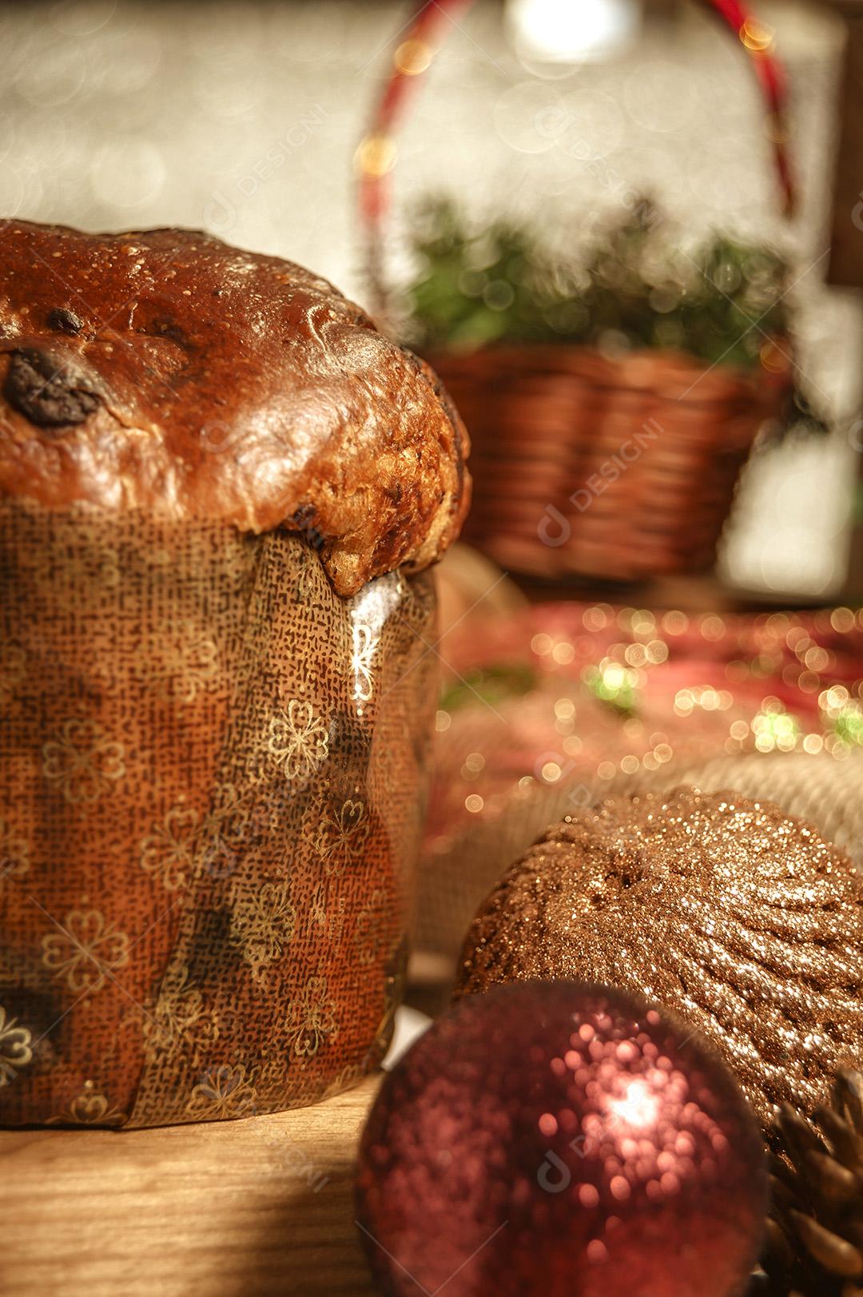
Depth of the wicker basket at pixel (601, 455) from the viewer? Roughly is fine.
67 cm
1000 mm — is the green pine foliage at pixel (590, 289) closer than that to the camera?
yep
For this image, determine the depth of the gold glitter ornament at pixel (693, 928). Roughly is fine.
40 cm
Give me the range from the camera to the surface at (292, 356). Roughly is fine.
40 cm
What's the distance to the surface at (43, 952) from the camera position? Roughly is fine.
39 cm
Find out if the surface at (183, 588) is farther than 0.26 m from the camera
yep
